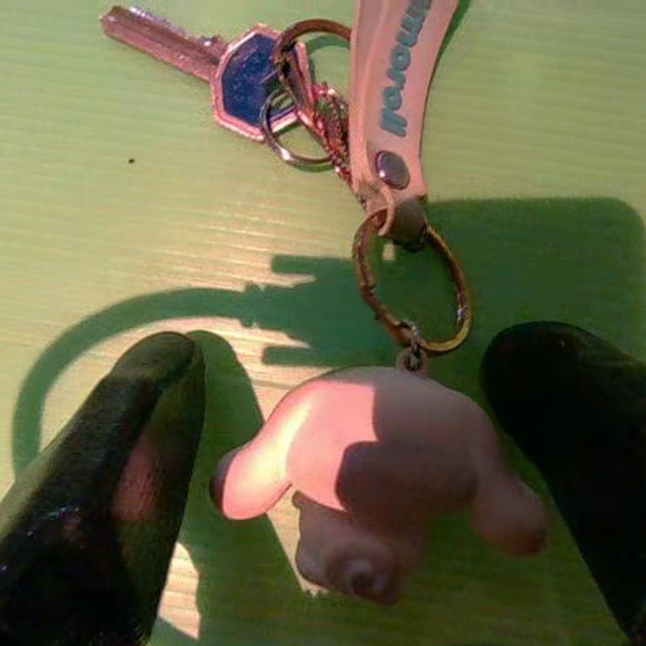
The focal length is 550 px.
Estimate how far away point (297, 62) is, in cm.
10.3
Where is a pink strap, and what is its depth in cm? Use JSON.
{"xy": [390, 68], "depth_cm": 9.6}
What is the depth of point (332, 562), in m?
0.08
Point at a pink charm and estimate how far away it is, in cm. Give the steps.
Pixel: (378, 474)
Endpoints: (334, 371), (406, 579)
Size in the image = √((406 − 334)² + (579 − 371)²) = 220 px
Real size ≈ 3.4 cm
Distance = focal length × real size / size in the image = 550 × 3.4 / 220 = 8.5 cm
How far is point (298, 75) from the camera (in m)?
0.10
